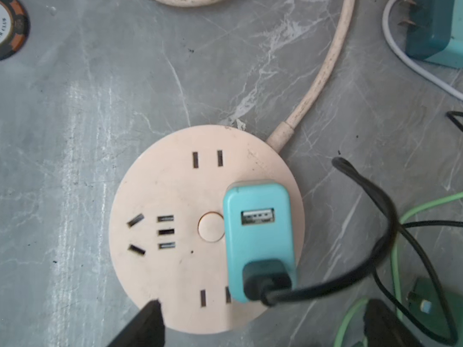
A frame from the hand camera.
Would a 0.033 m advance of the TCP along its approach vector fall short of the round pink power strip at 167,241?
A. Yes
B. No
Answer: A
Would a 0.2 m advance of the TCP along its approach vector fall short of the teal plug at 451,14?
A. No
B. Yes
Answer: A
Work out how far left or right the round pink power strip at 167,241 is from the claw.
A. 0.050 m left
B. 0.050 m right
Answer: A
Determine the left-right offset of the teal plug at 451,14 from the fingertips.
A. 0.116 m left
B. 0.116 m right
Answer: B
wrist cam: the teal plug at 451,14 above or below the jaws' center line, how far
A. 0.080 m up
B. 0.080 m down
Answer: A
